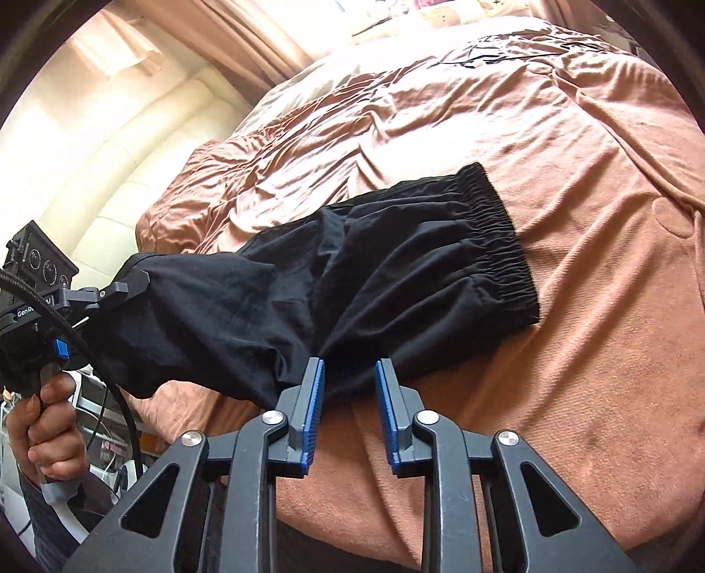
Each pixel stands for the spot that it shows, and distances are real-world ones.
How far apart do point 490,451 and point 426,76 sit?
26.05 inches

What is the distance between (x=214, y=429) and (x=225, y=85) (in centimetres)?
183.2

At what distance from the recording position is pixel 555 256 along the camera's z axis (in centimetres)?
16.5

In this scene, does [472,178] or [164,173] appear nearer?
[472,178]

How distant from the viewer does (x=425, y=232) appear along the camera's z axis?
0.561 feet

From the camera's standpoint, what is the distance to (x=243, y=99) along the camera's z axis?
4.182ft

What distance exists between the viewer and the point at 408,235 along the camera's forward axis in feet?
0.598

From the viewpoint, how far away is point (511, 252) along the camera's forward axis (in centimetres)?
15.8

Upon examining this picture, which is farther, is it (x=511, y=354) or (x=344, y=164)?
(x=344, y=164)

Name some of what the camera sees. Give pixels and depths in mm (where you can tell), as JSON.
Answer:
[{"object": "elastic waistband", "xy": [502, 247], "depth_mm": 161}, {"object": "brown bed", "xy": [595, 220]}]

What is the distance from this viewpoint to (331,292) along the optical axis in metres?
0.184

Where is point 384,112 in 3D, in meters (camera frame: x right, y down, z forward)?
(0.065, -0.359, 0.439)

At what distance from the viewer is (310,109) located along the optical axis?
767 millimetres

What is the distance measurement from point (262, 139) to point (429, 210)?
0.909 metres

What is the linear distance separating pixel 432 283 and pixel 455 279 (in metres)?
0.015

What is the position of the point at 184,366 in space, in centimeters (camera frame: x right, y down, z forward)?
(-11.3, 4.6, 15.7)

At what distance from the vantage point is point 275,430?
7.5 cm

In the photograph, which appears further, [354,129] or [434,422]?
[354,129]
